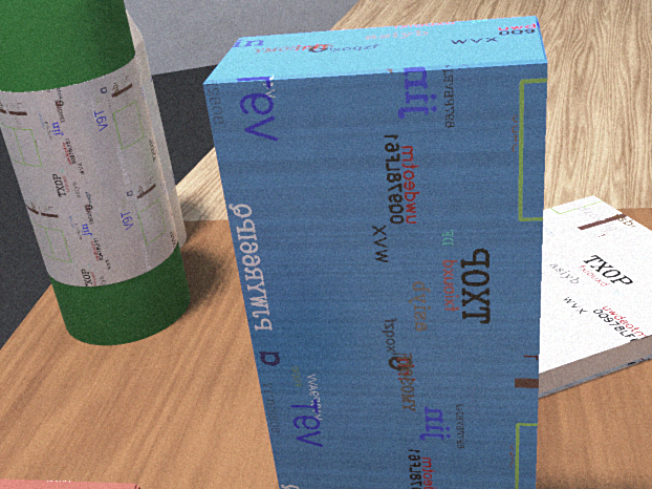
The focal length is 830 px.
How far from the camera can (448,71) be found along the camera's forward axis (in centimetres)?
21.4

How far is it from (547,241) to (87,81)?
0.878 feet

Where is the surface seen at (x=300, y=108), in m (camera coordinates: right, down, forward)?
(-0.007, -0.037, 0.225)

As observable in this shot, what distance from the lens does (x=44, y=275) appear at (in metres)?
2.098

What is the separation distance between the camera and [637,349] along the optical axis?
0.401m

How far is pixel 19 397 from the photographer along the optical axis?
1.412 feet

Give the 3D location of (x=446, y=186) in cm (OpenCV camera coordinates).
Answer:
(3.3, -1.6, 23.1)

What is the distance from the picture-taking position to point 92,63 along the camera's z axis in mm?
392

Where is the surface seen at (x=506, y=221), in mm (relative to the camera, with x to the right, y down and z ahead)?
(51, -6, 233)

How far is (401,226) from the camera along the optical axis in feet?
0.784

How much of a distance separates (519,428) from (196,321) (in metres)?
0.246

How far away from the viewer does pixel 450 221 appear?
0.236 metres

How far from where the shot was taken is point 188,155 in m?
2.680

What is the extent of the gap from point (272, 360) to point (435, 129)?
9.7 cm

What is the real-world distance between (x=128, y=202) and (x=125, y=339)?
8.3cm

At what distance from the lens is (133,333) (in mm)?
460
